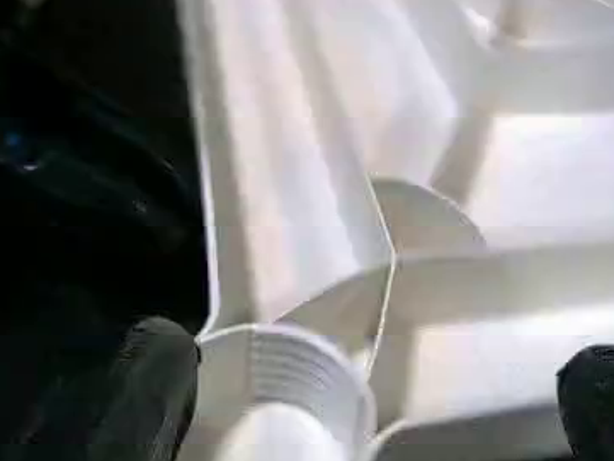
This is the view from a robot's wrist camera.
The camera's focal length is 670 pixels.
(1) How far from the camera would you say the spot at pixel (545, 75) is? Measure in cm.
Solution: 34.3cm
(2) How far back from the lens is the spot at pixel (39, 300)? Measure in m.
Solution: 0.245m
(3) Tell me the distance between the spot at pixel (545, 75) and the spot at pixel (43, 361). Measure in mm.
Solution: 268mm
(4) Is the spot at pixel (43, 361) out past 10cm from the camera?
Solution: Yes
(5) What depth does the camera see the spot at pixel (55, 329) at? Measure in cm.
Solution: 23.6cm
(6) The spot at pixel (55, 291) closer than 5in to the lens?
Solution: No
